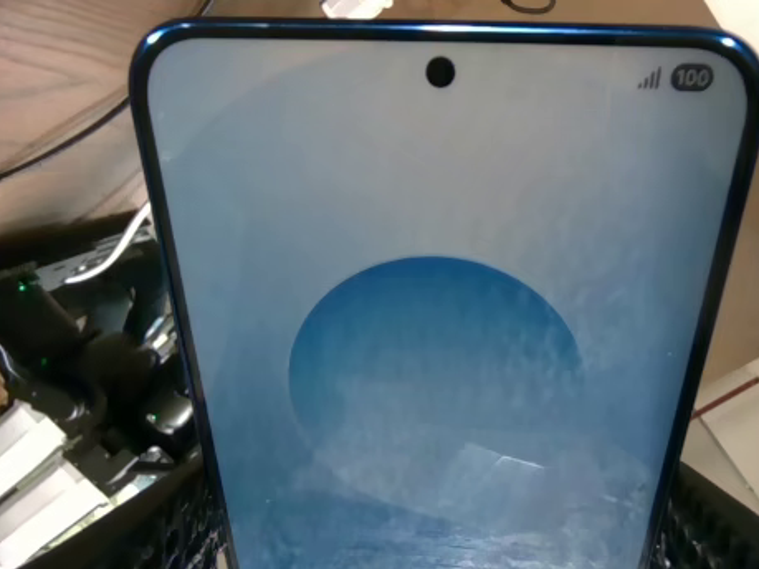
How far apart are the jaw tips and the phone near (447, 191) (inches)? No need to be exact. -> 2 inches
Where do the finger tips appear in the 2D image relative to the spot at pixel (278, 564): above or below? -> above
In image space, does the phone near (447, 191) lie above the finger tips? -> yes
